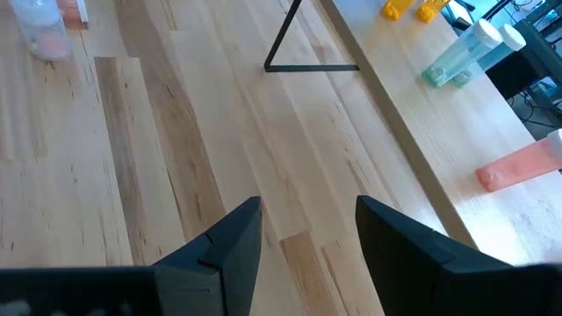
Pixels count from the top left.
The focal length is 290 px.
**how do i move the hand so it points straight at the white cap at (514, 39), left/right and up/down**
Go 0.19 metres right and 0.07 metres up.

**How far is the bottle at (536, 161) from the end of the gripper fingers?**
0.24 metres.

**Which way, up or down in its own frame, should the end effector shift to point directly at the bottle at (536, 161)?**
The gripper should go down.

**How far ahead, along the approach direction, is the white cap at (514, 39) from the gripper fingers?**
0.18 metres from the fingertips.

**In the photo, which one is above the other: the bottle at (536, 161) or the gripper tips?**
In the photo, the bottle at (536, 161) is above the gripper tips.

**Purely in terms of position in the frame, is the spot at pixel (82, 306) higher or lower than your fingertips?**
The spot at pixel (82, 306) is lower in the frame.

